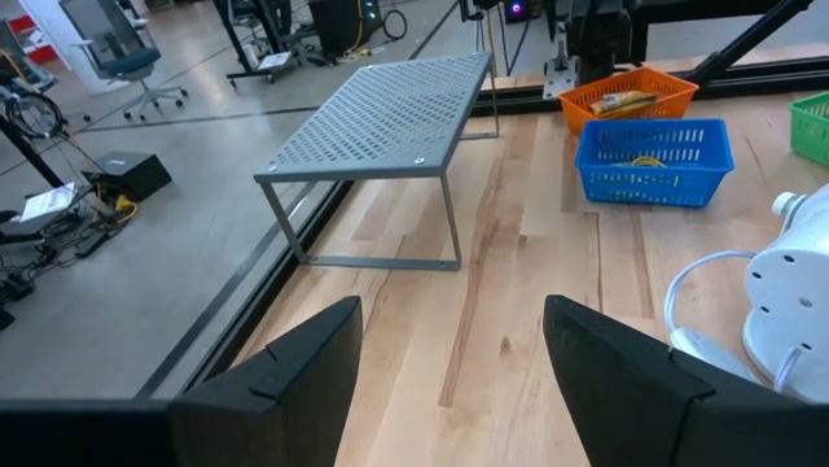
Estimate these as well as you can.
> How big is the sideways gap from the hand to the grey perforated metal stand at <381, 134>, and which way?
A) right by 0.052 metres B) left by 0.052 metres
B
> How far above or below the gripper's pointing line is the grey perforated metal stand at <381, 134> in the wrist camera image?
up by 0.004 metres
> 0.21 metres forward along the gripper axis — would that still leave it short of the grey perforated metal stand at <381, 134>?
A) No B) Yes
B
